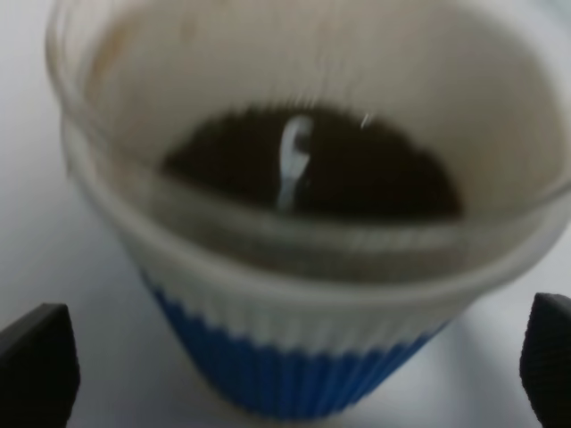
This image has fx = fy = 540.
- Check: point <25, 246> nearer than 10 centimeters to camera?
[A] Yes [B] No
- B
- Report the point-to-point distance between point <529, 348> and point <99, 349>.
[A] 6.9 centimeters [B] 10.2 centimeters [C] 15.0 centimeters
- B
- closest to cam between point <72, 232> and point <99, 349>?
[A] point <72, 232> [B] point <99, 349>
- B
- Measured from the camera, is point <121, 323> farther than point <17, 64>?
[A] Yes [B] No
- B
